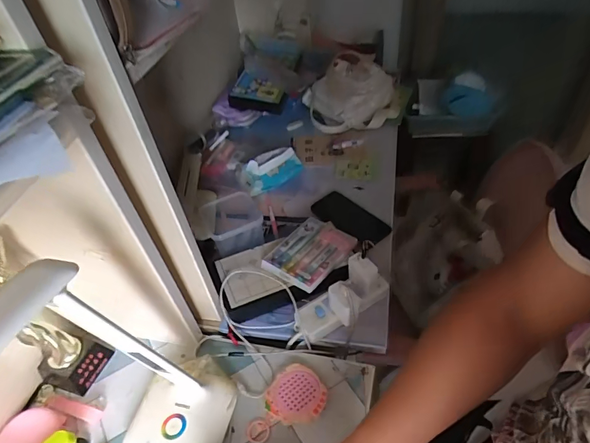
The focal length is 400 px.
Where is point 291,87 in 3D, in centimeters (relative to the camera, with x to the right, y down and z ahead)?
(-0.8, -41.5, 128.9)

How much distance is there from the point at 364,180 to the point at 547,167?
368 mm

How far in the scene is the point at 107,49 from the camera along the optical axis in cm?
39.7

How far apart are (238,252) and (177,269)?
0.17m

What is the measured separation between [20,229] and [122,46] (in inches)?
11.33

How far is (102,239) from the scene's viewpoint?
1.617ft

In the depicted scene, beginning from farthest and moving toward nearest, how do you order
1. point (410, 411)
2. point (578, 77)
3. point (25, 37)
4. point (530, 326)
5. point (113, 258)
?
point (578, 77), point (113, 258), point (410, 411), point (530, 326), point (25, 37)

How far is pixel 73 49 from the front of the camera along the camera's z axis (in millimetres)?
397

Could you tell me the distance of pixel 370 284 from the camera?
643 mm

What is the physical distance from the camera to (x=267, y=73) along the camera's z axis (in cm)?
124.8

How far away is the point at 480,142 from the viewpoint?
1571 mm

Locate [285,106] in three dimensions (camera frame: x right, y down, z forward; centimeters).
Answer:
(-2.6, -33.3, 120.4)

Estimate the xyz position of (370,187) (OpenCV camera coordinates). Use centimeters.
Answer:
(17.2, -7.3, 90.5)

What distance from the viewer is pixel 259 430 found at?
537mm

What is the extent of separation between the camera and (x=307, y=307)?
0.64m

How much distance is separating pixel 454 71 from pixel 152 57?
1.50 metres

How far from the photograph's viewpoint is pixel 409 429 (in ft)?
1.31

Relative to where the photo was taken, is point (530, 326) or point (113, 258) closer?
point (530, 326)

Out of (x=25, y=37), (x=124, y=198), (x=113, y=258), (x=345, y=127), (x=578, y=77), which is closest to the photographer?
(x=25, y=37)

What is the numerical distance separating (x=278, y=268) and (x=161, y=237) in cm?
20.4

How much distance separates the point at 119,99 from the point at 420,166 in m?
1.45

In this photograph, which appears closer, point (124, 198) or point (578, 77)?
point (124, 198)

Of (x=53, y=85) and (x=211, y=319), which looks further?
(x=211, y=319)
